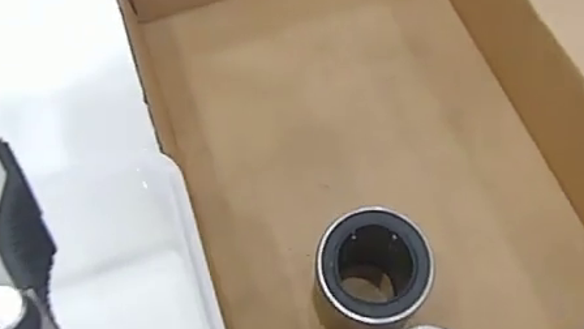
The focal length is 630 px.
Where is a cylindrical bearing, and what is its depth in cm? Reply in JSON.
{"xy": [373, 265], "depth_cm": 30.8}
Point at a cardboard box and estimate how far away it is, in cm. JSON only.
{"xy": [524, 50], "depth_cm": 35.8}
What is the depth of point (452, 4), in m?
0.416
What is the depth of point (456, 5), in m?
0.414
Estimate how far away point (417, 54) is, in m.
0.399
